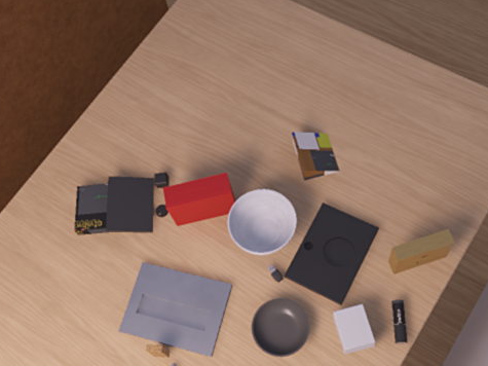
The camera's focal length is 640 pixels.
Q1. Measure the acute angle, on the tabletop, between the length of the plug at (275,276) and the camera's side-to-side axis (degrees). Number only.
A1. 53

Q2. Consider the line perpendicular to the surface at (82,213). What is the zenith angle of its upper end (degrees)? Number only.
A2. 0

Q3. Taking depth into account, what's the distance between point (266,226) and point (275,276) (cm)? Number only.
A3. 9.1

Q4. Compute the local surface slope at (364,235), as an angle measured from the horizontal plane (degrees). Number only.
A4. 0

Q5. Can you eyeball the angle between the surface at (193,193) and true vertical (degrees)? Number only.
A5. 90

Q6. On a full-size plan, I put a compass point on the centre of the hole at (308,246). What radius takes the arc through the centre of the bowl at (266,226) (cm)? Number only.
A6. 7.8

